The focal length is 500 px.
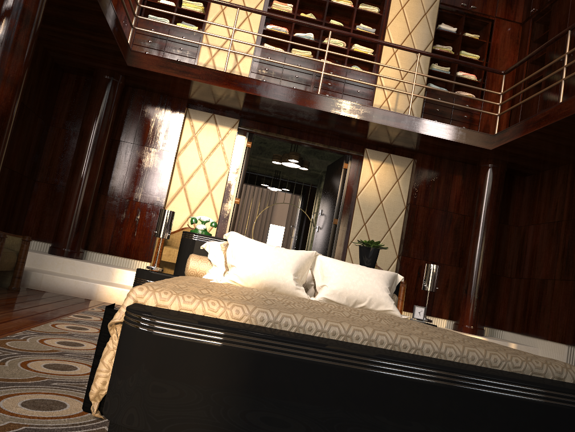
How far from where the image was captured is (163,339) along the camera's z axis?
120 centimetres

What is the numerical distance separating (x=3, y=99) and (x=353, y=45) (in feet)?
14.3

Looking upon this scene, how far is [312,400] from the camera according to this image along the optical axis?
4.04 ft

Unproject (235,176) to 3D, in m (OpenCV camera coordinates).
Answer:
(-0.60, -0.45, 5.80)

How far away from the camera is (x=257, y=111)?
18.2ft

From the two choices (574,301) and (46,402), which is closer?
(46,402)

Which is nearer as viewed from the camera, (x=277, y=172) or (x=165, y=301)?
(x=165, y=301)

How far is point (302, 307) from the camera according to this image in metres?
1.78

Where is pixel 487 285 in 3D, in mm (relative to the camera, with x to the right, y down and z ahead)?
(2148, 745, 5442)

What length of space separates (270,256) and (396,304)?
1.05 meters

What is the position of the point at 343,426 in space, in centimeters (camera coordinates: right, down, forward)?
(14, 51, 124)

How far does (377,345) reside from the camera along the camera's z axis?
1.51 meters

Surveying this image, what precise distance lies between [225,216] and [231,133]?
3.12 feet

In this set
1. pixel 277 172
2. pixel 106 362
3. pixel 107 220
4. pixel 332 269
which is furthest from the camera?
pixel 277 172

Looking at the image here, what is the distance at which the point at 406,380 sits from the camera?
49.9 inches

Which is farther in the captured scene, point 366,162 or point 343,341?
point 366,162

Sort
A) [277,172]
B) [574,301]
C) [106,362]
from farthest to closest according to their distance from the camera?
[277,172], [574,301], [106,362]

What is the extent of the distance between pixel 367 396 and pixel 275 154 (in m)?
5.60

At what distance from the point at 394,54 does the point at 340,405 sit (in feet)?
18.1

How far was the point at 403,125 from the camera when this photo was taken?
521cm

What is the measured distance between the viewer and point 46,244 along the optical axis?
5.27 meters

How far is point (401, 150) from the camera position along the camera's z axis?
594 centimetres

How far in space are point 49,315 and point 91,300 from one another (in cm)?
123
